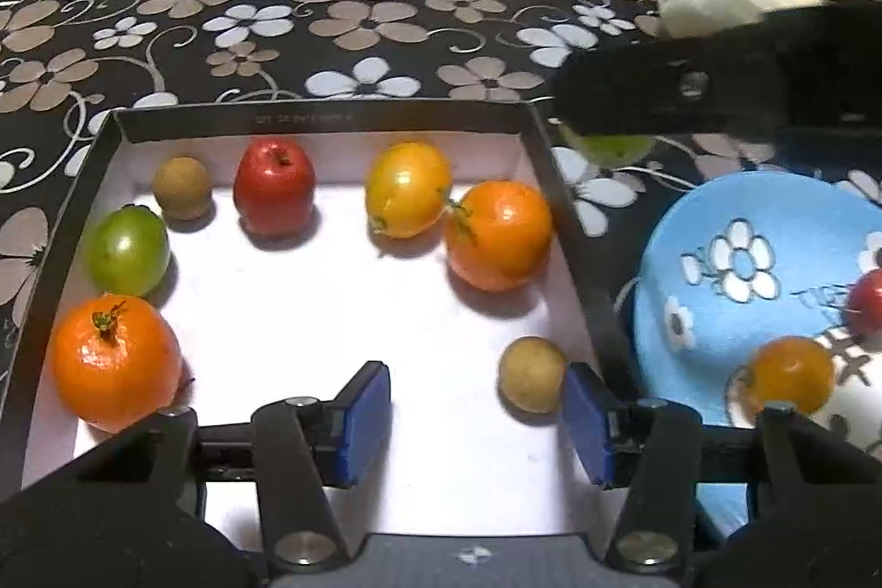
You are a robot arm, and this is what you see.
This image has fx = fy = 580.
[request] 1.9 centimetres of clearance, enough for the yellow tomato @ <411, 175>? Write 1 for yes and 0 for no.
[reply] 0
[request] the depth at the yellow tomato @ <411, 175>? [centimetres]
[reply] 20.8 centimetres
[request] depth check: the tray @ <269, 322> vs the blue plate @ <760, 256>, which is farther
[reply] The blue plate
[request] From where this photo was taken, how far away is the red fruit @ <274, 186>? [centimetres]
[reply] 19.7 centimetres
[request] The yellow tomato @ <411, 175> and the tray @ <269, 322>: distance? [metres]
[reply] 0.073 metres
